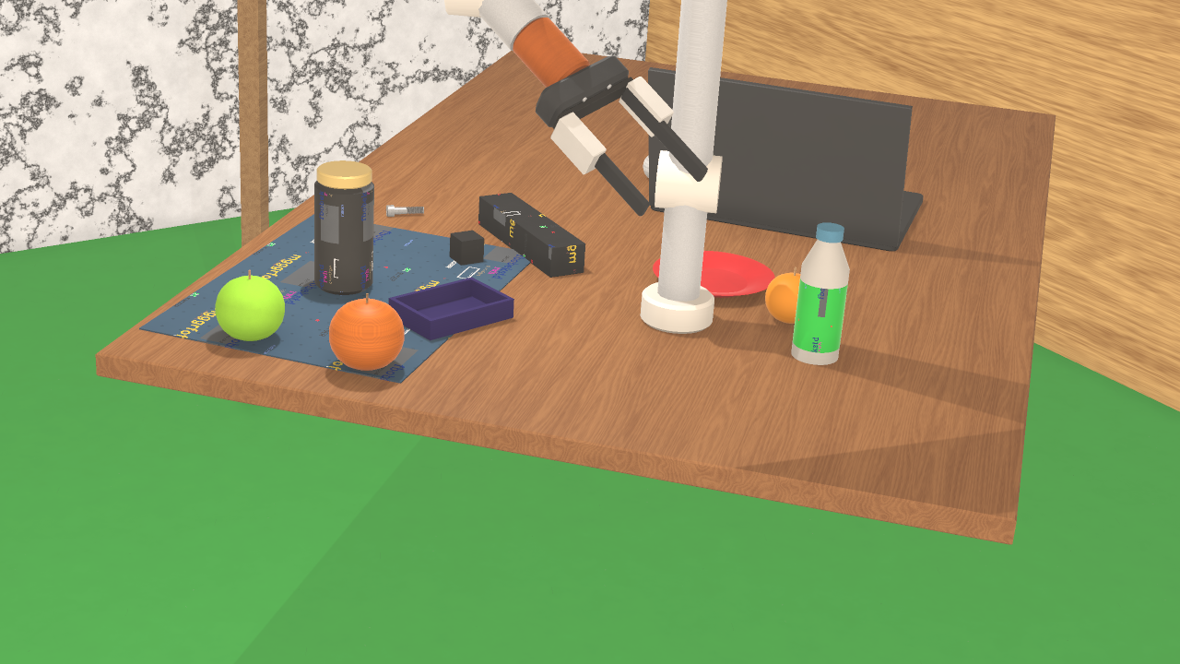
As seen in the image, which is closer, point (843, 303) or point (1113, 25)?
point (843, 303)

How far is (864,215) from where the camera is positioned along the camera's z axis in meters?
2.297

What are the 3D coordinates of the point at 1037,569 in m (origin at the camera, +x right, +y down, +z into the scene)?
(0.871, 0.462, 3.374)

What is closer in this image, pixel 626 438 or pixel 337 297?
pixel 626 438

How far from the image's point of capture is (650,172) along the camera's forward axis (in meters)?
2.371

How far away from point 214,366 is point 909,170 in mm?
1232

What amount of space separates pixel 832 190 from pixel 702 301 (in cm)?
36.2

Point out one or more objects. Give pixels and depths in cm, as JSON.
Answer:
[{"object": "laptop", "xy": [806, 161], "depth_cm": 227.7}, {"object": "bottle", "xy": [821, 299], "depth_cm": 192.8}]

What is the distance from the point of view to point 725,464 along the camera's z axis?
1723 millimetres

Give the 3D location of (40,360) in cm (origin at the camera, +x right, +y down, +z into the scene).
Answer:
(-125.5, 6.4, 395.5)

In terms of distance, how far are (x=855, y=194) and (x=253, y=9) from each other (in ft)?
5.351

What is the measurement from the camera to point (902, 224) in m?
2.385

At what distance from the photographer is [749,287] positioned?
2.147m

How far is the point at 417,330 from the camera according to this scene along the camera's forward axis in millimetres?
1965

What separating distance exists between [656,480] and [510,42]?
200.8cm

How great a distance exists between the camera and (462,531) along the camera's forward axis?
3.368 m

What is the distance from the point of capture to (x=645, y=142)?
8.864ft
